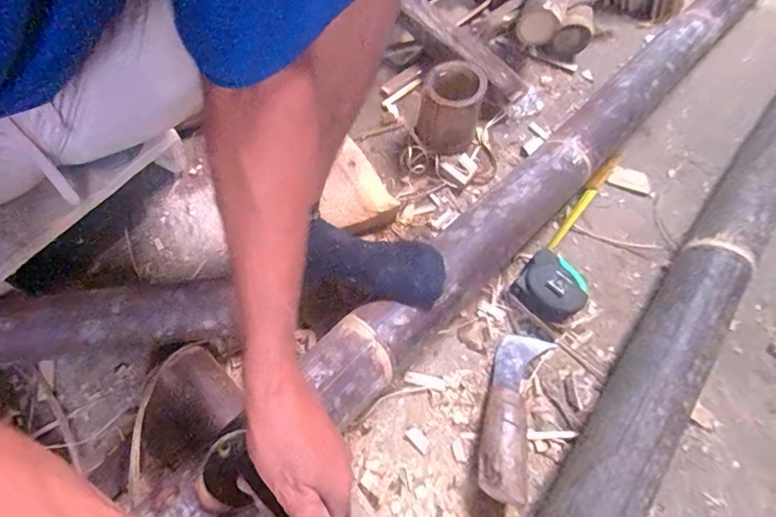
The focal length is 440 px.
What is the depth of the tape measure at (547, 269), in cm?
60.6
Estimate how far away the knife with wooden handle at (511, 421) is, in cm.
49.5
